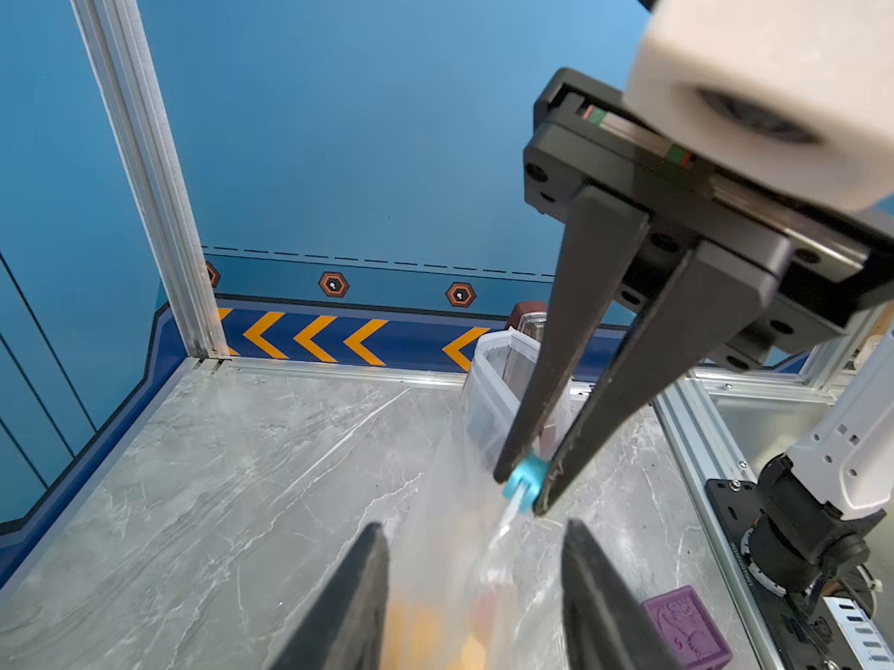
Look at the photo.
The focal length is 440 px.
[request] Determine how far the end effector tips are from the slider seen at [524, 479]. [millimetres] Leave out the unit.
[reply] 28
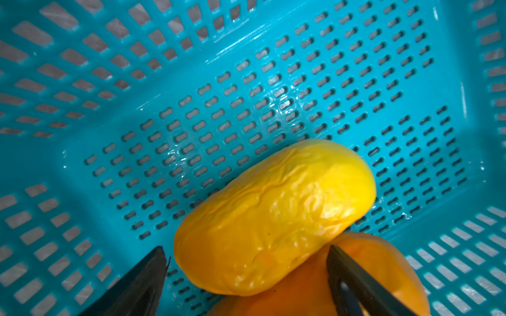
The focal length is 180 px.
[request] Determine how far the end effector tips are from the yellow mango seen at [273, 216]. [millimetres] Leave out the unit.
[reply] 26
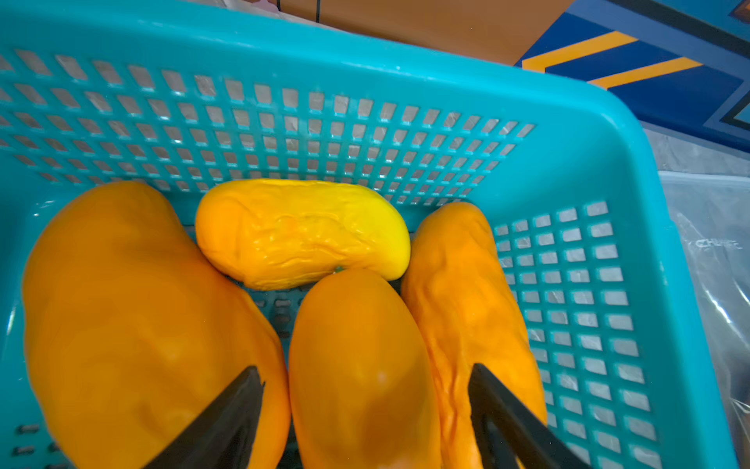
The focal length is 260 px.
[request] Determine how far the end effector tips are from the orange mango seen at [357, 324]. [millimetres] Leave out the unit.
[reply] 19
